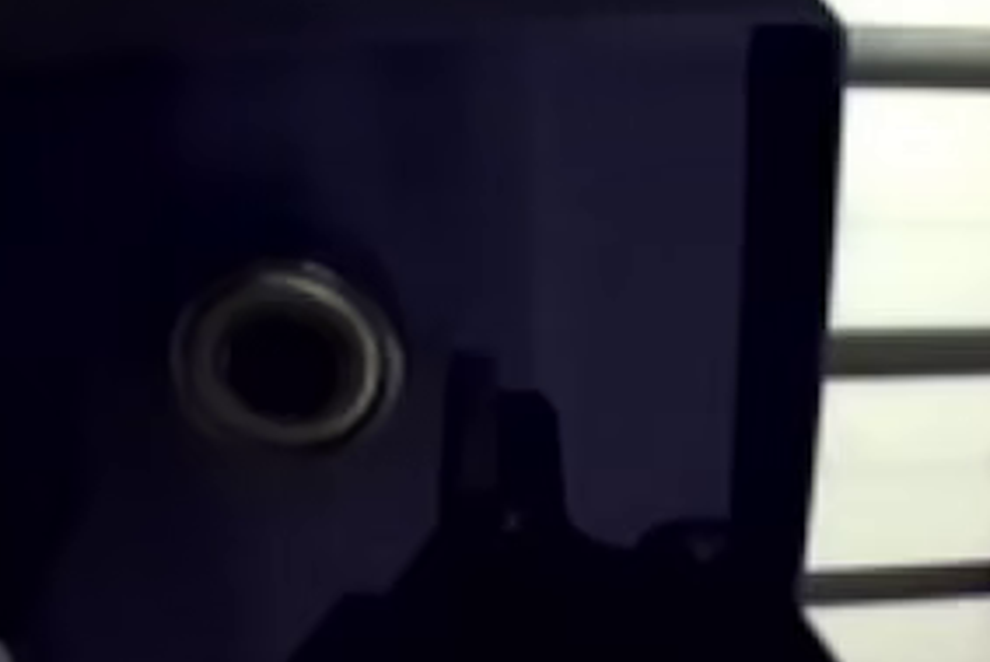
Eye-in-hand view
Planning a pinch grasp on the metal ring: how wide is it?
The metal ring measures 3.3 centimeters across.

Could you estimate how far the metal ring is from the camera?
Along the camera's viewing axis, the metal ring is 18.8 centimeters out.

